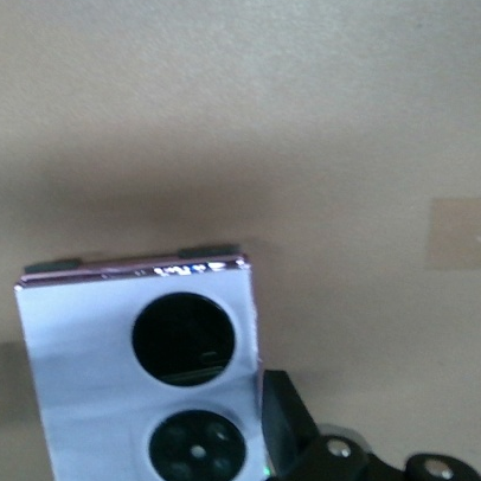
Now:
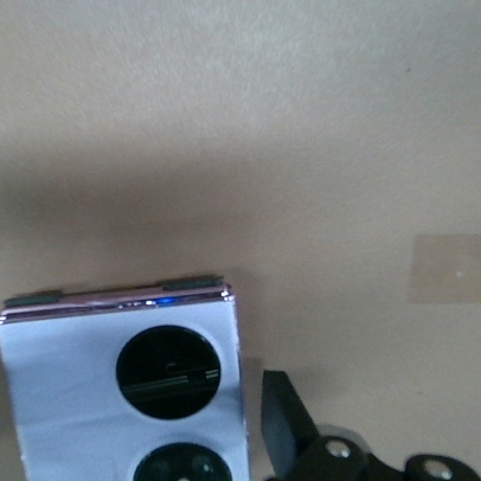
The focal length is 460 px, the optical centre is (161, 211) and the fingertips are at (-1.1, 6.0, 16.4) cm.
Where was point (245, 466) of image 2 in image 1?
[260, 436]
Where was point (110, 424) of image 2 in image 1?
[126, 390]
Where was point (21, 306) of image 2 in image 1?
[41, 272]
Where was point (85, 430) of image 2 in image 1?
[102, 395]
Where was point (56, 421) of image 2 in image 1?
[74, 385]
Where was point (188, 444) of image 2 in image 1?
[203, 412]
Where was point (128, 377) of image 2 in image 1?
[144, 344]
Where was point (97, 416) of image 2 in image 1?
[113, 382]
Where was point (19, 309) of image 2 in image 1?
[38, 275]
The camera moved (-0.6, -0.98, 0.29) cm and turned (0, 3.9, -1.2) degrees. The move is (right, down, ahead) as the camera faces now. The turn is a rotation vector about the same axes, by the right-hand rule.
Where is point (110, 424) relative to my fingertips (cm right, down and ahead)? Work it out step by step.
Same point in image 1: (126, 390)
Lens distortion: small
Without the rotation = (126, 390) rotated by (0, -3.9, 1.2) degrees = (91, 390)
Parallax in y = 390 − 424 = -34 px
Pixels from centre = 390 − 211 = 179 px
Depth = (focal length × move down − pixels from centre × move ahead) / parallax = (460 × (-0.98) − 179 × 0.29) / (-34) = (-450.8 − 51.91) / (-34) = -502.71 / (-34) = 14.8 cm
Right of the camera = (x − centre x) × depth / focal length = (110 − 161) × 14.8 / 460 = -1.6 cm
Down from the camera = (y − centre y) × depth / focal length = (424 − 211) × 14.8 / 460 = 6.9 cm
Offset = (right, down, depth) − fingertips = (-1.6, 6.9, 14.8) − (-1.1, 6.0, 16.4) = (-0.5, 0.9, -1.6) cm
Between the fingers? yes
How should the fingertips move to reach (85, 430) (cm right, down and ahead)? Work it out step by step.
Same point in image 1: (102, 395)
Lens distortion: small
Without the rotation = (102, 395) rotated by (0, -3.9, 1.2) degrees = (66, 395)
Parallax in y = 395 − 430 = -35 px
Pixels from centre = 395 − 211 = 184 px
Depth = (focal length × move down − pixels from centre × move ahead) / parallax = (460 × (-0.98) − 184 × 0.29) / (-35) = (-450.8 − 53.36) / (-35) = -504.16 / (-35) = 14.4 cm
Right of the camera = (x − centre x) × depth / focal length = (85 − 161) × 14.4 / 460 = -2.4 cm
Down from the camera = (y − centre y) × depth / focal length = (430 − 211) × 14.4 / 460 = 6.9 cm
Offset = (right, down, depth) − fingertips = (-2.4, 6.9, 14.4) − (-1.1, 6.0, 16.4) = (-1.3, 0.9, -2.0) cm
Between the fingers? yes
